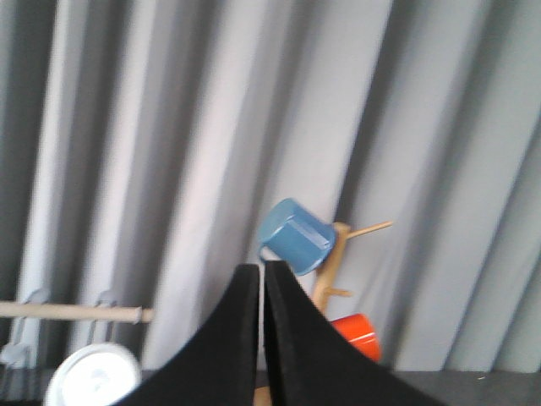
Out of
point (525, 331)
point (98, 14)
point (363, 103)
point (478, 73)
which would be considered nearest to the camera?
point (98, 14)

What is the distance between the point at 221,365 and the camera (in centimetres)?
6.8

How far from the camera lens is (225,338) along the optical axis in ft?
0.247

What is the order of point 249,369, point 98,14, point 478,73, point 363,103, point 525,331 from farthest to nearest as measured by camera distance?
point 525,331, point 478,73, point 363,103, point 98,14, point 249,369

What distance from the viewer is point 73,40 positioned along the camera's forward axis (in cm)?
48.3

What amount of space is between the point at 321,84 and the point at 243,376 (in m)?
0.550

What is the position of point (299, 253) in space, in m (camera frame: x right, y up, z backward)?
(0.033, -0.081, -0.485)

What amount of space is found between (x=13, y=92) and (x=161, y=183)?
203mm

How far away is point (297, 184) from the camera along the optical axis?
61.6 cm

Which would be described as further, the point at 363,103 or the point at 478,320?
the point at 478,320

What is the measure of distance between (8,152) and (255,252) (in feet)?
1.169

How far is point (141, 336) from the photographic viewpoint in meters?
0.624

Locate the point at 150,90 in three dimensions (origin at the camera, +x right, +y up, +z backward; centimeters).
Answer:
(-14.9, 11.6, -51.8)

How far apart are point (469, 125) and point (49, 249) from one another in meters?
0.629

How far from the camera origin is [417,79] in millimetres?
605

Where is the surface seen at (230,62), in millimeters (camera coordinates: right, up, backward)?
(-53, 159, -540)

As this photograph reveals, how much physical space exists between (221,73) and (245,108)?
0.055 m

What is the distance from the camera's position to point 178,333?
2.030ft

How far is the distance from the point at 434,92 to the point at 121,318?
1.663 feet

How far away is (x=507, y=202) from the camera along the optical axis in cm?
68.2

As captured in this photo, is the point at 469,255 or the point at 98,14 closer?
the point at 98,14

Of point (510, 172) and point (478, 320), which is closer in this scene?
point (510, 172)

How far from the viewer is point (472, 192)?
0.676m
